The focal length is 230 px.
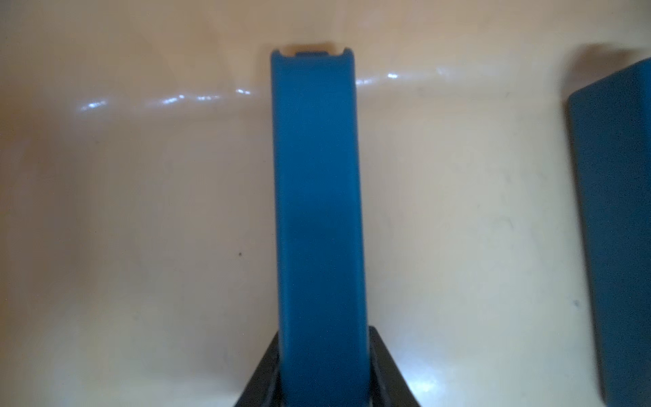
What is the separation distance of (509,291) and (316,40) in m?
0.123

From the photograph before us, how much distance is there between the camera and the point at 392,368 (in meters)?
0.070

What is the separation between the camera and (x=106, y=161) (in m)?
0.094

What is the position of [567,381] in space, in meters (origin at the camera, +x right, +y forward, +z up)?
(0.105, 0.097, -0.067)

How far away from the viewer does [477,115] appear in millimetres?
100

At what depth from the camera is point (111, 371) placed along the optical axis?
3.64 inches

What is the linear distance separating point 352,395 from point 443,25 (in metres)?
0.121

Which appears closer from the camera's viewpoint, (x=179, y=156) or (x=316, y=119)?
(x=316, y=119)

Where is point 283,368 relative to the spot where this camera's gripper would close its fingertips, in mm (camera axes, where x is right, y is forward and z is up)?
(-11, -30, 9)

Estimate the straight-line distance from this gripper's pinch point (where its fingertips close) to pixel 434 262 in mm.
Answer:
56

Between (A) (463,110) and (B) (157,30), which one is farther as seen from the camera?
(A) (463,110)

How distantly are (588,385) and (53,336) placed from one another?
0.734 ft

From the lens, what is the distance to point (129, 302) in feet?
0.305

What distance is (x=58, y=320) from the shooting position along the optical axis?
0.092m

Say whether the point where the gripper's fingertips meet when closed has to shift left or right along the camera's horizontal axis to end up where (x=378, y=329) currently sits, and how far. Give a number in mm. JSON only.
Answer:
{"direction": "right", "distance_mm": 23}

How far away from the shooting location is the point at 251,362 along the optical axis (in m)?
0.093

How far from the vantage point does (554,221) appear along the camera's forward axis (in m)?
0.099

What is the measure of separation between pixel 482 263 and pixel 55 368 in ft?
0.593

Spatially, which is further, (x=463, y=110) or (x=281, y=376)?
(x=463, y=110)

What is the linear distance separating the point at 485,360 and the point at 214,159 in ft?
0.452

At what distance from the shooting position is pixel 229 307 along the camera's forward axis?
0.094 meters

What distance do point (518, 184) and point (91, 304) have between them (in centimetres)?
18.6

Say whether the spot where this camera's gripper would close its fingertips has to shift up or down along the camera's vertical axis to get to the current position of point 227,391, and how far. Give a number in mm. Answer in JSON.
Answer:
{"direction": "down", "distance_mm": 18}

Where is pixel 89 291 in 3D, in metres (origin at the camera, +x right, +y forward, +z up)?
(-0.094, 0.093, -0.030)

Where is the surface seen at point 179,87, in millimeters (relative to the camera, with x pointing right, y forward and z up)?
(-57, 92, 47)
